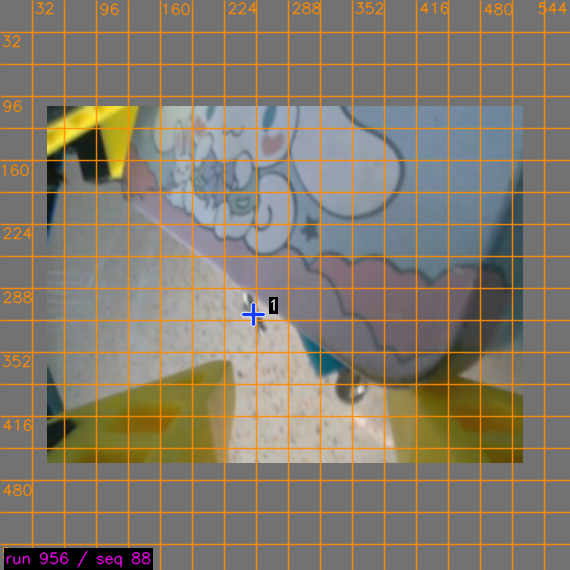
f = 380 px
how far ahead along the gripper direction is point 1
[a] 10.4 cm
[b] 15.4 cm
a
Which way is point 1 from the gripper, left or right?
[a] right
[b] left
b
